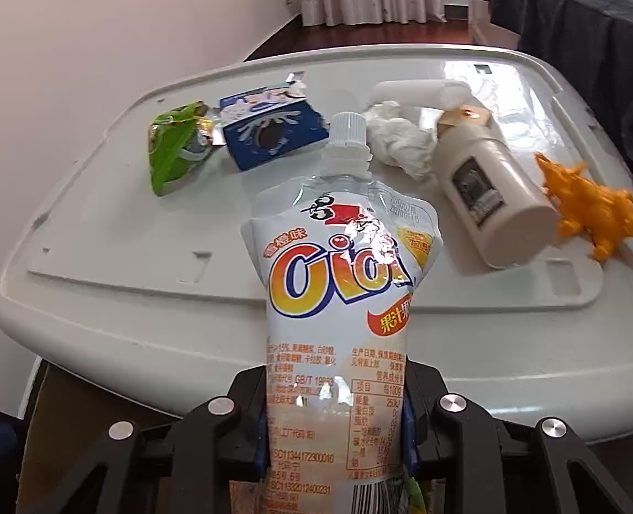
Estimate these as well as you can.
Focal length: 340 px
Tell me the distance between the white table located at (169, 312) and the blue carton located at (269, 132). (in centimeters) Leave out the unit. 15.6
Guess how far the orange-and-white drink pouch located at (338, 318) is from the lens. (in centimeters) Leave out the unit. 8.5
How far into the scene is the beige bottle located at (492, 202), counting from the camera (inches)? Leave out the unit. 5.9
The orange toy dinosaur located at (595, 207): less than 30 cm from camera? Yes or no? yes
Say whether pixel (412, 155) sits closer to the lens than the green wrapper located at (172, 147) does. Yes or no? yes
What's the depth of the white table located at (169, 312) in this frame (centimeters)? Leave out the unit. 20.1
